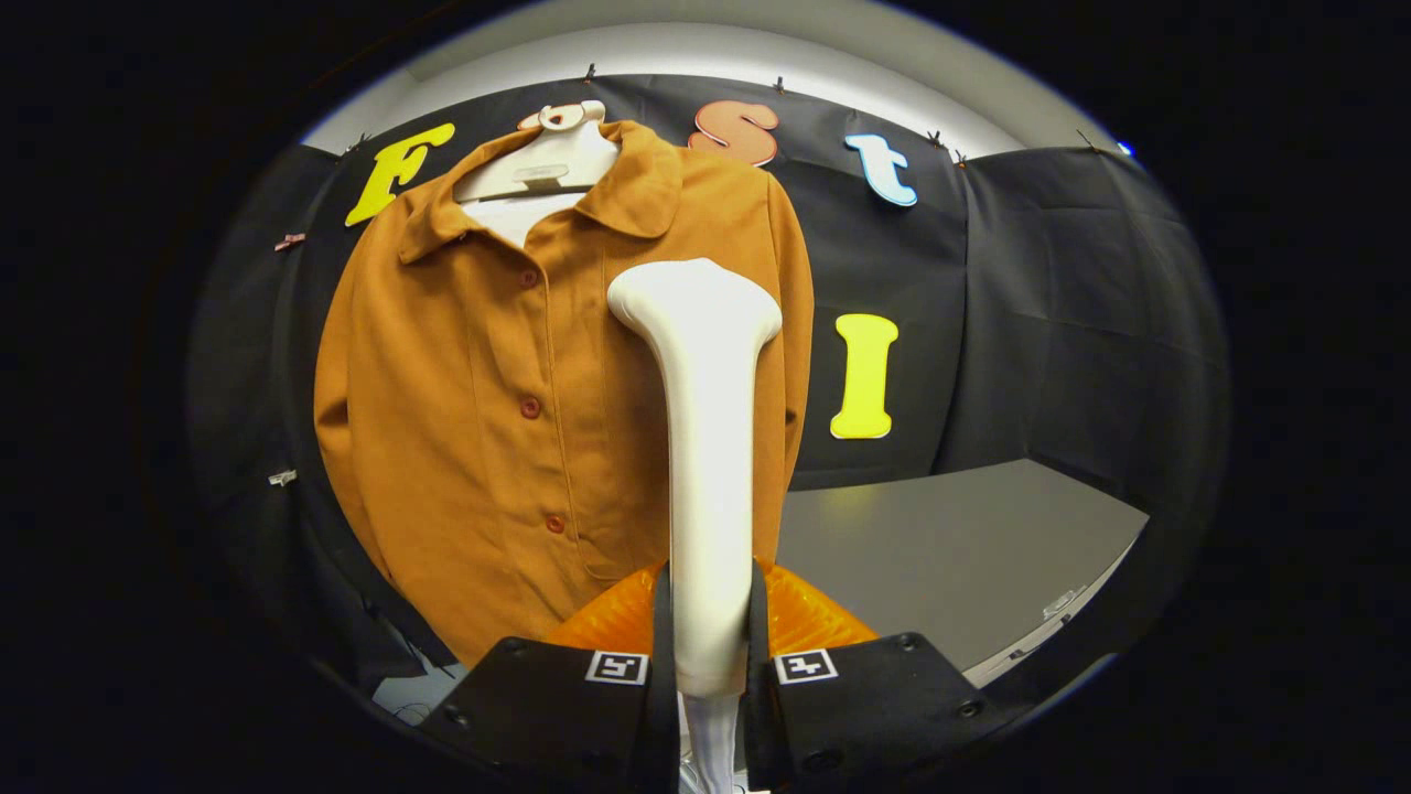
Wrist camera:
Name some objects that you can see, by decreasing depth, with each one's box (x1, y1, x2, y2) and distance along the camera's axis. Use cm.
yellow letter: [830, 314, 898, 439]; 71.6 cm
brown button-up jacket: [313, 120, 814, 666]; 21.2 cm

